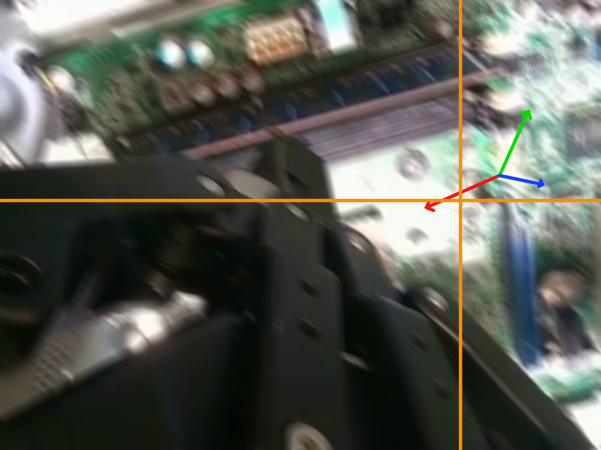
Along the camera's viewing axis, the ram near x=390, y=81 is 7.4 inches out.
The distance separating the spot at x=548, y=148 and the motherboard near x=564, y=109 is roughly 0.7 inches.
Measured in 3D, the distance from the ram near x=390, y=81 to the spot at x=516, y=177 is 3.3 inches.
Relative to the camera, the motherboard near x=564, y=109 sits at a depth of 8.9 inches.
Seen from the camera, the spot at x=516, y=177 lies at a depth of 9.5 inches.
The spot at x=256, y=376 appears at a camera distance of 2.8 inches.
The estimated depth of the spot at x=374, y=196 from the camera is 9.4 inches.
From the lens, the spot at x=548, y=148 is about 9.3 inches away.
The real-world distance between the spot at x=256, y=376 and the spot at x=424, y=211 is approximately 7.3 inches.
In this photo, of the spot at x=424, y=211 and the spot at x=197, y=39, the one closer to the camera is the spot at x=197, y=39.
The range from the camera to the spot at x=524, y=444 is 3.7 inches.
